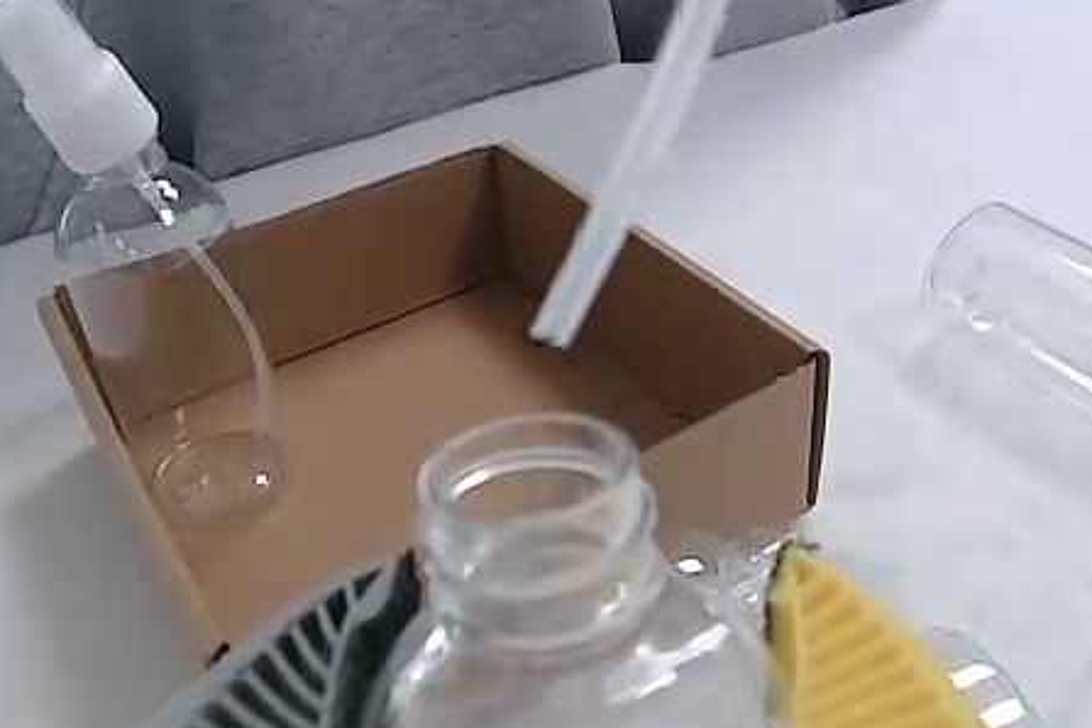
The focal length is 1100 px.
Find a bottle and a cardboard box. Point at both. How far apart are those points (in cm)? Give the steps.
Bottle: at (140, 208), depth ≈ 28.1 cm
Cardboard box: at (389, 294), depth ≈ 40.9 cm
Gap in the image plane ≈ 4.9 cm
Depth gap = 40.9 - 28.1 = 12.8 cm
Total distance = √(gap in the image plane² + depth gap²) = √(4.9² + 12.8²) = 13.7 cm
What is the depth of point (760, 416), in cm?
27.9
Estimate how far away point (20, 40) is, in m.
0.237
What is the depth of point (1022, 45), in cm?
53.7
